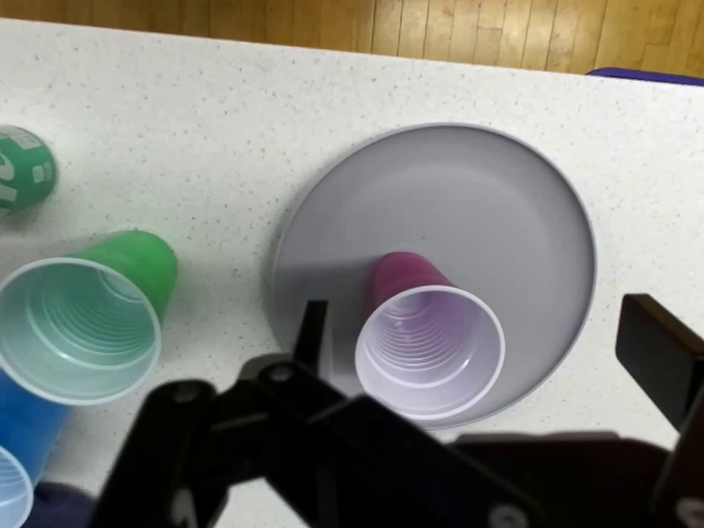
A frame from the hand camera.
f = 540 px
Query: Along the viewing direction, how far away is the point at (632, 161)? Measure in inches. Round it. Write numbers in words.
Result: seventeen inches
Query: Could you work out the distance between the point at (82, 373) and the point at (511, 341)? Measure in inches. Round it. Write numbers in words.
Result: thirteen inches
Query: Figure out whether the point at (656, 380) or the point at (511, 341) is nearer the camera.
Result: the point at (656, 380)
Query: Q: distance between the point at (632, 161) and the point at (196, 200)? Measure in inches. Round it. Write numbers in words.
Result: thirteen inches
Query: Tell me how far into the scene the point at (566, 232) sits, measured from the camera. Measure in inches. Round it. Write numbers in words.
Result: seventeen inches
